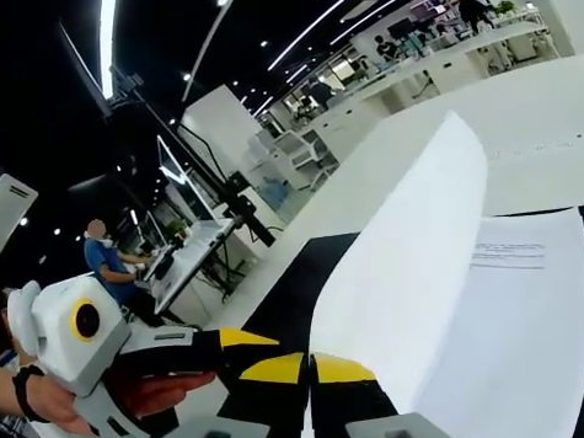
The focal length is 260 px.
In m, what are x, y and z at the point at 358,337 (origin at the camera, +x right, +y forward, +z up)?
(0.033, 0.117, -0.059)

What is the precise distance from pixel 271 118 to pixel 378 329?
575.3 centimetres

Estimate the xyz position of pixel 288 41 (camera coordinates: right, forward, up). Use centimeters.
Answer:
(-11.9, 463.6, 382.7)

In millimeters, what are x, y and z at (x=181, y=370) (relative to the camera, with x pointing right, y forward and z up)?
(-90, 168, -118)

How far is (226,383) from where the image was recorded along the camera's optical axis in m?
0.326

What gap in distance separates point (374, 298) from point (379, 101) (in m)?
2.894

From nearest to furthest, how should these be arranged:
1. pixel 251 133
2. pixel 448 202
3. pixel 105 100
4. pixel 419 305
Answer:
pixel 419 305 → pixel 448 202 → pixel 105 100 → pixel 251 133

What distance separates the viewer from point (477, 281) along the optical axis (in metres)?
0.186

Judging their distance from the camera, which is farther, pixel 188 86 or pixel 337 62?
pixel 337 62

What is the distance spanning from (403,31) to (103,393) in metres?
6.173

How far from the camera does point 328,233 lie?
1.658 ft

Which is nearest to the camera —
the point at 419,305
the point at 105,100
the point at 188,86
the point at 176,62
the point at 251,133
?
the point at 419,305

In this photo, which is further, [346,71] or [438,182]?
[346,71]

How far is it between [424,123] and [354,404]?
0.749 m

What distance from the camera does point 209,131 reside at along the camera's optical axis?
4.332 meters

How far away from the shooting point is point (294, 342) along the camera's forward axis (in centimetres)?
30.8

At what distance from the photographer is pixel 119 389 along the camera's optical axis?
5.59 inches

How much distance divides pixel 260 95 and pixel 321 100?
1606mm

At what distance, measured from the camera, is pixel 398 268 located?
0.437 ft

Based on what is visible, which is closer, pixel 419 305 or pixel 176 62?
pixel 419 305

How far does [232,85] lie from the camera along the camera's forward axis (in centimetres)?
509.8

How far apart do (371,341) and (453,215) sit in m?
0.101

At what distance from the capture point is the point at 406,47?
4281 mm
